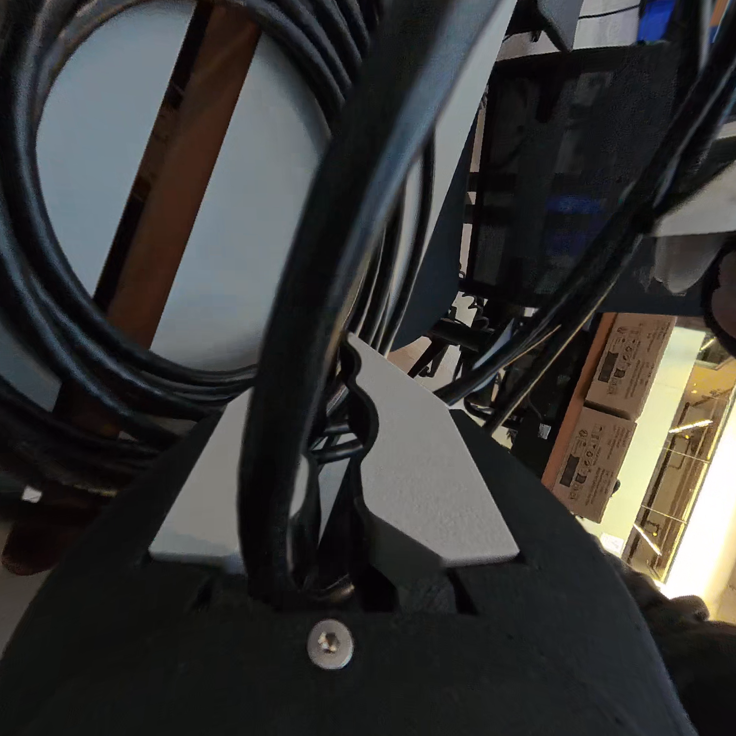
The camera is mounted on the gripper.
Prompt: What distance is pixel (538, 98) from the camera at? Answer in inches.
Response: 30.2 inches

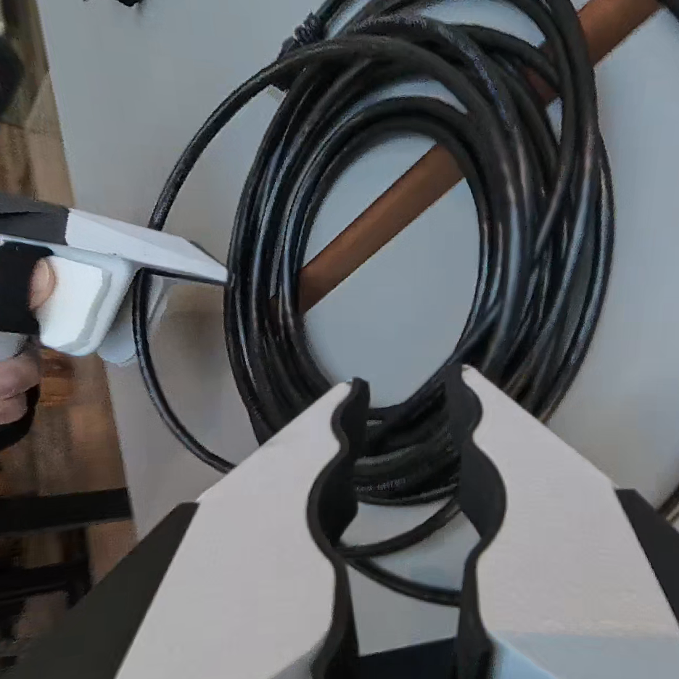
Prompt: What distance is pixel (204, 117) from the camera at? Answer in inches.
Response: 14.7 inches

